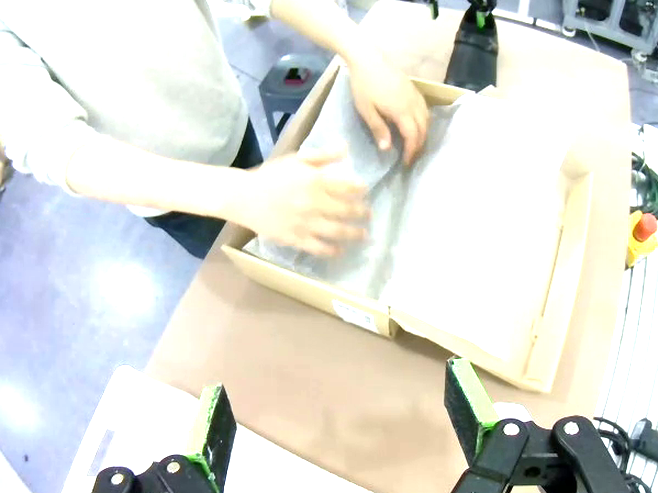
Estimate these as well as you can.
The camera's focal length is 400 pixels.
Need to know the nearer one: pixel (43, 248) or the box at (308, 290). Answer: box at (308, 290)
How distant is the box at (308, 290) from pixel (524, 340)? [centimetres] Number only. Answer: 28.5
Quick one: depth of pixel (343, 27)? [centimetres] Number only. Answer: 47.9
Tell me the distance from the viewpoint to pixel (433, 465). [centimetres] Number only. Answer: 42.0
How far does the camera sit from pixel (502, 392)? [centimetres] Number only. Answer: 44.3
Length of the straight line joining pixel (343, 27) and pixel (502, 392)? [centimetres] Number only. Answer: 51.5
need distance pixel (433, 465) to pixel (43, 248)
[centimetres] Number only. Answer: 247.7
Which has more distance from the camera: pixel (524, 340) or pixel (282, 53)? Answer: pixel (282, 53)
